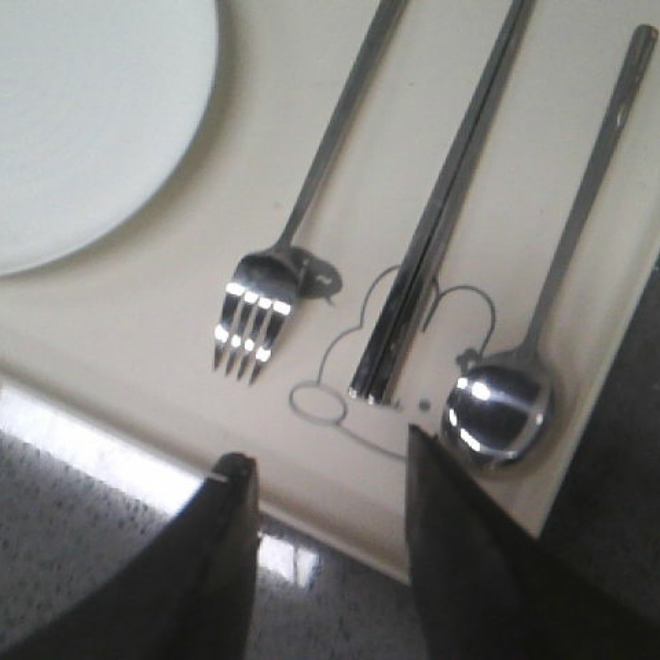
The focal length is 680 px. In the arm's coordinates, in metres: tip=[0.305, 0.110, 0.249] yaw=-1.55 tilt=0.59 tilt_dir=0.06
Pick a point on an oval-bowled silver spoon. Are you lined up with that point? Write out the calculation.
Oval-bowled silver spoon: pixel (499, 404)
Going straight down, the gripper lands at: (347, 485)
Offset right in the image: about 0.054 m
Offset up in the image: about 0.026 m
Image right, in the arm's axes = (cos(yaw), sin(yaw)) = (cos(-1.55), sin(-1.55)) = (0.021, -1.000)
Image up, in the arm's axes = (-sin(yaw), cos(yaw)) = (1.000, 0.021)
Move = offset right * image right + offset up * image up = 0.054 * (0.021, -1.000) + 0.026 * (1.000, 0.021) = (0.027, -0.053) m
New position = tip + move = (0.305, 0.110) + (0.027, -0.053) = (0.332, 0.057) m
Distance to move = sqrt(0.027^2 + (-0.053)^2) = 0.059 m
Lined up (within 0.02 m)? 0.059 >= 0.02, so no
